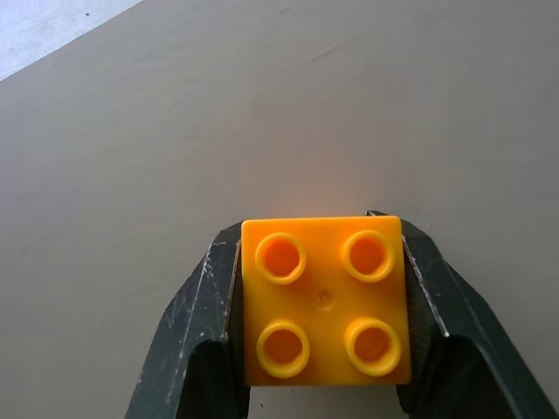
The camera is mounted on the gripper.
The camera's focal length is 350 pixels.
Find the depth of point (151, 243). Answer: Around 11.4 cm
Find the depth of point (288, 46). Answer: Around 12.2 cm
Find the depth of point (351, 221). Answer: Around 7.5 cm
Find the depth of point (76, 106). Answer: Around 13.4 cm
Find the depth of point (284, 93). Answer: Around 11.9 cm
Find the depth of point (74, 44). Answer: Around 14.1 cm
